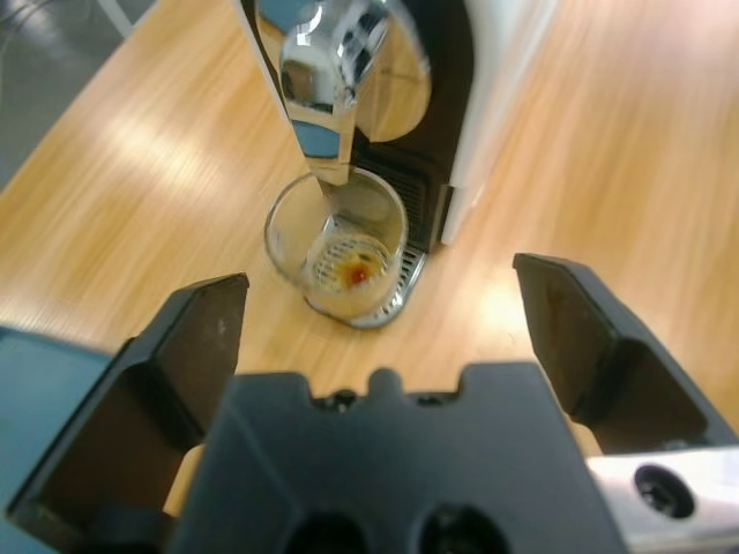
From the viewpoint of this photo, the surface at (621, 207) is 0.283 m away.
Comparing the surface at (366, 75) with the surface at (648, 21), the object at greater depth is the surface at (648, 21).
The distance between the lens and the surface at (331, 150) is 0.134 m.
